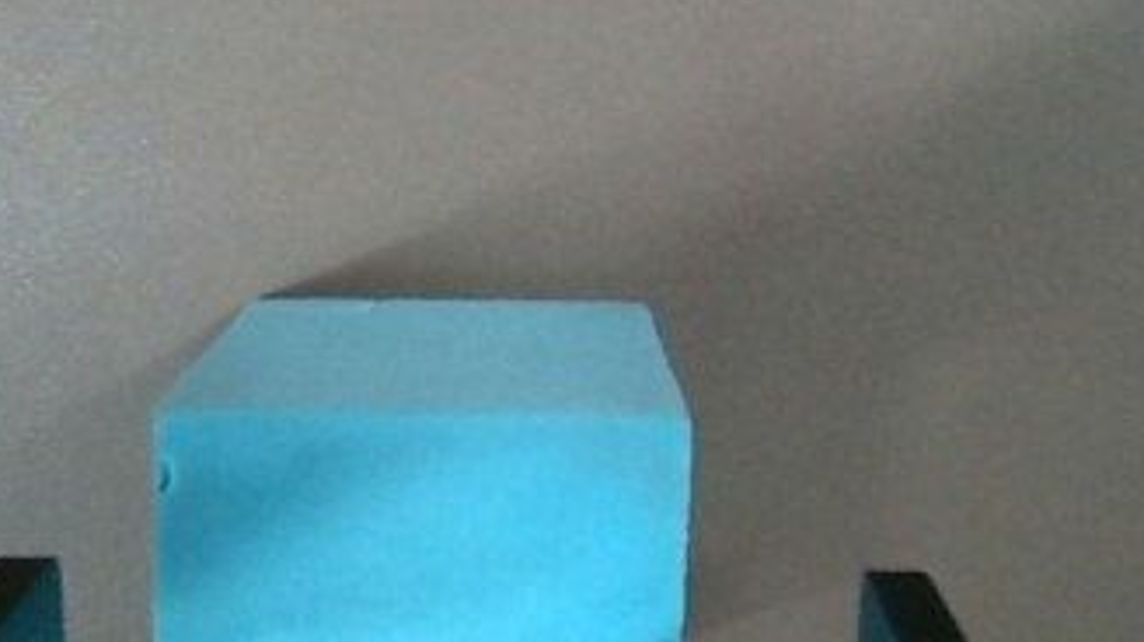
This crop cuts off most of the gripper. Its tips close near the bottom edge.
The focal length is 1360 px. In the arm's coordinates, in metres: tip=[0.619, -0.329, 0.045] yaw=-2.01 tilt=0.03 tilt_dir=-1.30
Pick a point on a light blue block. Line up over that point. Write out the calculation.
Light blue block: pixel (423, 504)
Going straight down, the gripper lands at: (463, 637)
Error right in the picture ≈ -0.003 m
Error up in the picture ≈ 0.021 m
Picture right, in the arm's axes = (cos(yaw), sin(yaw)) = (cos(-2.01), sin(-2.01)) = (-0.425, -0.905)
Picture up, in the arm's axes = (-sin(yaw), cos(yaw)) = (0.905, -0.425)
Move = error right × picture right + error up × picture up = -0.003 × (-0.425, -0.905) + 0.021 × (0.905, -0.425) = (0.020, -0.006) m
Goal = tip + move = (0.619, -0.329) + (0.020, -0.006) = (0.639, -0.335) m
Length of the move = √(0.020² + (-0.006)²) = 0.021 m
Lined up before moving (within 0.02 m)? 0.021 ≥ 0.02, so no
